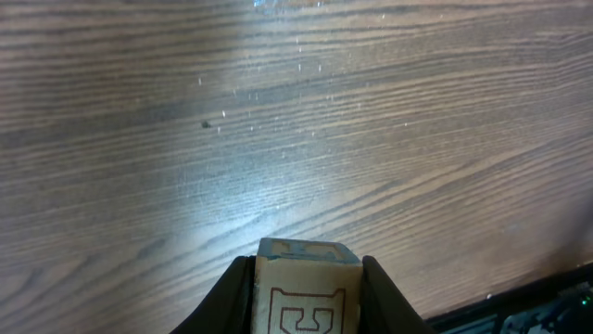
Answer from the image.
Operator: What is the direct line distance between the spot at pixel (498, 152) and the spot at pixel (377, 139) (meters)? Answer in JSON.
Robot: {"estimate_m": 0.121}
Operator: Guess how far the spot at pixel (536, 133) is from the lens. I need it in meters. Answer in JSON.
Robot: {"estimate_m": 0.258}
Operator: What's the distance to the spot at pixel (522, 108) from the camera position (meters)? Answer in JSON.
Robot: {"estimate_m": 0.241}
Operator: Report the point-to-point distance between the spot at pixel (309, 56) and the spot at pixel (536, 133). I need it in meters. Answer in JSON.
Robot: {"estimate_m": 0.217}
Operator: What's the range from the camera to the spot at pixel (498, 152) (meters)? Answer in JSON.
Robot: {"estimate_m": 0.257}
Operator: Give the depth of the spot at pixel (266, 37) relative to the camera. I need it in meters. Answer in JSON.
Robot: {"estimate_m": 0.170}
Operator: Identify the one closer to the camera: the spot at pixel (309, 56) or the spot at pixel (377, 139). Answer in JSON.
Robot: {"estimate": "spot at pixel (309, 56)"}
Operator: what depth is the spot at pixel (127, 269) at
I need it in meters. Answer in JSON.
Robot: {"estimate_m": 0.215}
